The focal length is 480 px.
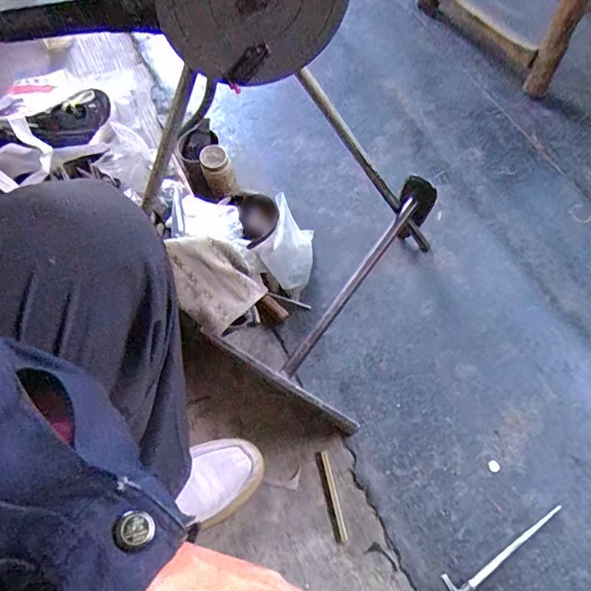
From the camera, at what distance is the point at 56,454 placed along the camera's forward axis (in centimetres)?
22.7

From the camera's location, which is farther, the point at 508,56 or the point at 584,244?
the point at 508,56

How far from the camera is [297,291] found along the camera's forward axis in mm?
733

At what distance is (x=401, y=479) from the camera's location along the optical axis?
0.638 metres

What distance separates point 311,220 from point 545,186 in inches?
16.15

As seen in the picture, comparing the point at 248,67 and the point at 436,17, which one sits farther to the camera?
the point at 436,17

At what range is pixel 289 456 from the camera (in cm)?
64.9

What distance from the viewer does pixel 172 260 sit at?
1.957 ft

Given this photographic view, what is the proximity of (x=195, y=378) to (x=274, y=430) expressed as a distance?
0.429ft

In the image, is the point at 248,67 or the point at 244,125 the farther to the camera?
the point at 244,125

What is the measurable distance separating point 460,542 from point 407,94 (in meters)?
0.789

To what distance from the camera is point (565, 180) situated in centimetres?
82.1

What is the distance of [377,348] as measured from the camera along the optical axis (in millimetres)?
713

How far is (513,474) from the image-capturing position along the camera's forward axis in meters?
0.639

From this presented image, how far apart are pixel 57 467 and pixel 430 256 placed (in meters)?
0.661

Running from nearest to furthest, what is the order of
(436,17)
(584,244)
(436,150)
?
(584,244)
(436,150)
(436,17)

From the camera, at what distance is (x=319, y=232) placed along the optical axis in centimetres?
79.2

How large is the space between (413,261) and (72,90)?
2.323 ft

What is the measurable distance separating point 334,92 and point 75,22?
571 millimetres

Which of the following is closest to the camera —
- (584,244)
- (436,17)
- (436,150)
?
(584,244)

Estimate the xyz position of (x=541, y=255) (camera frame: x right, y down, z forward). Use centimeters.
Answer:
(40.3, -6.5, 78.1)

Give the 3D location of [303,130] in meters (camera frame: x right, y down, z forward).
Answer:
(0.015, -0.312, 0.903)

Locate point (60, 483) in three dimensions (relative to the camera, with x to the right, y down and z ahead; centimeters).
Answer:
(-11.3, 9.0, 22.8)
